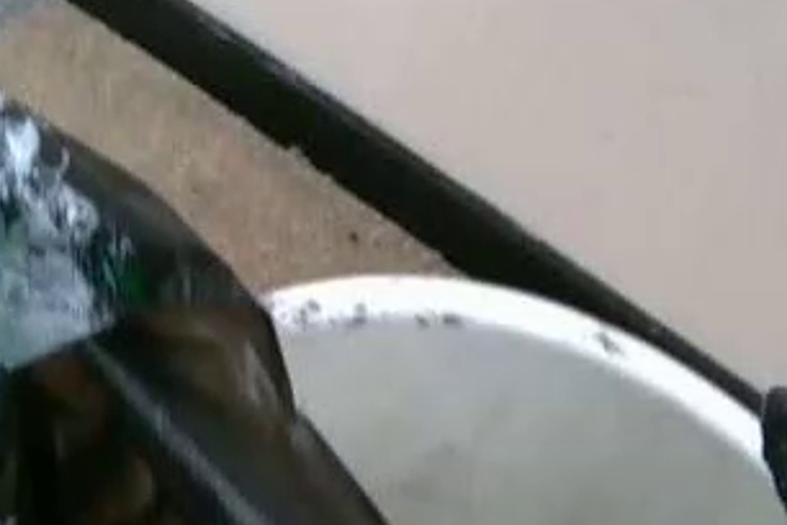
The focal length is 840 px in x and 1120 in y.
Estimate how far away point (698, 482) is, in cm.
23.4
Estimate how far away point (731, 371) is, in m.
0.537
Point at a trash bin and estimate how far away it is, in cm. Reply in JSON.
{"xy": [585, 500], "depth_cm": 25.6}
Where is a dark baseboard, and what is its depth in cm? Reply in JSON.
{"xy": [384, 173], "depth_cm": 63.2}
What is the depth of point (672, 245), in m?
0.524
